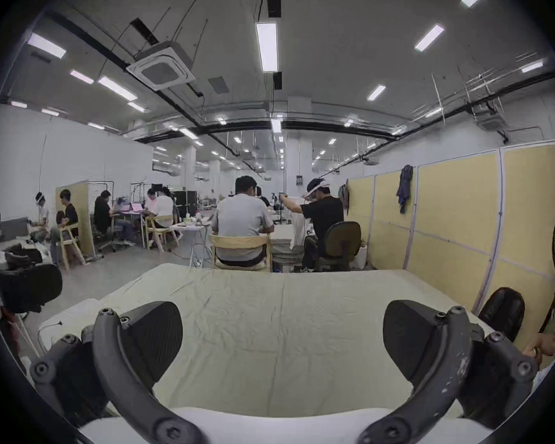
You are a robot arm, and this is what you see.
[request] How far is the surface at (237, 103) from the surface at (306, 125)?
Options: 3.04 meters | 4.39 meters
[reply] 3.04 meters
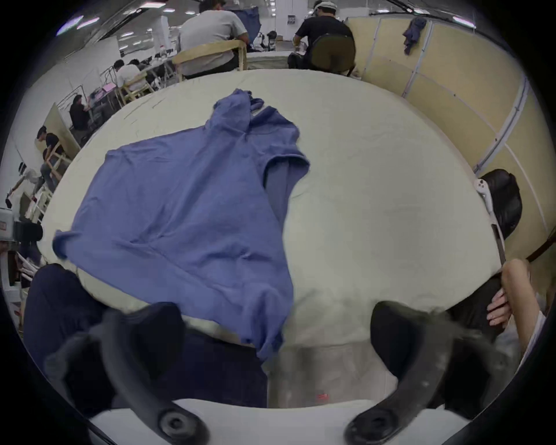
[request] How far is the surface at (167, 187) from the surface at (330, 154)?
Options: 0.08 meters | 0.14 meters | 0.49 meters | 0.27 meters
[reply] 0.27 meters
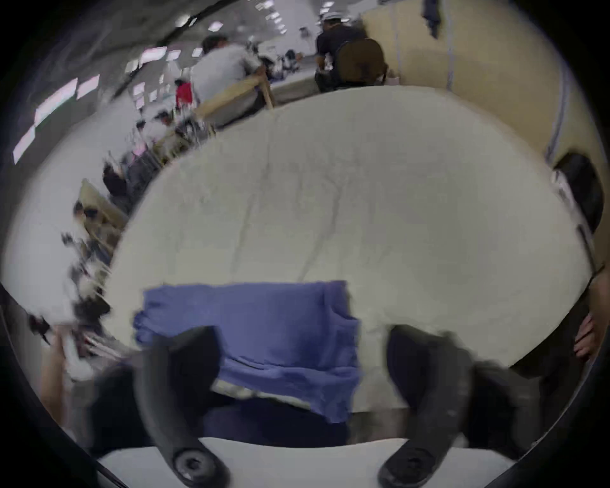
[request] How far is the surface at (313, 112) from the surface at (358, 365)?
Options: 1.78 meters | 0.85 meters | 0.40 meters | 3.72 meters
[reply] 0.85 meters
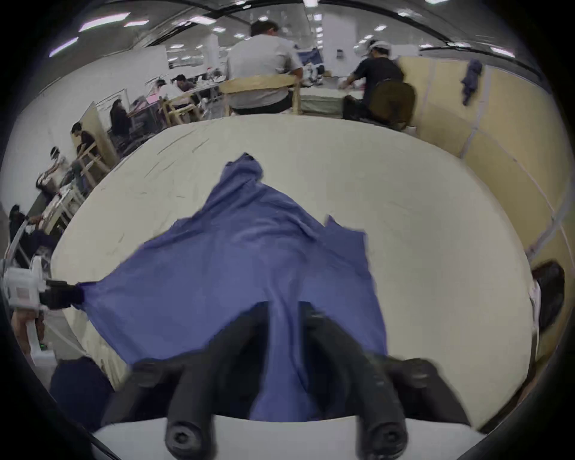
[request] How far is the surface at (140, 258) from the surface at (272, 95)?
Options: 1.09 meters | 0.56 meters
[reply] 1.09 meters
